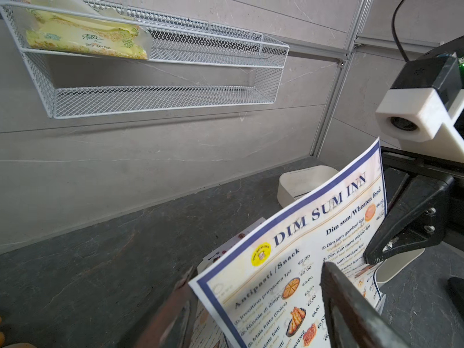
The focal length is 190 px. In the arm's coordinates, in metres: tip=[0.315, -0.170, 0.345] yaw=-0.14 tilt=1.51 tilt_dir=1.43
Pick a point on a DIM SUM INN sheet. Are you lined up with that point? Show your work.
DIM SUM INN sheet: at (258, 290)
Where the gripper would land, going straight down: (258, 283)
Offset right in the picture ≈ 0.001 m
Offset up in the picture ≈ 0.000 m
Picture right, in the arm's axes = (cos(yaw), sin(yaw)) = (cos(-0.14), sin(-0.14)) = (0.990, -0.140)
Picture up, in the arm's axes = (-sin(yaw), cos(yaw)) = (0.140, 0.990)
Move = offset right · picture right + offset up · picture up = 0.001 · (0.990, -0.140) + 0.000 · (0.140, 0.990) = (0.001, 0.000) m
New position = tip + move = (0.315, -0.170) + (0.001, 0.000) = (0.316, -0.170) m
Distance to move = √(0.001² + 0.000²) = 0.001 m
Lined up (within 0.02 m)? 0.001 < 0.02, so yes
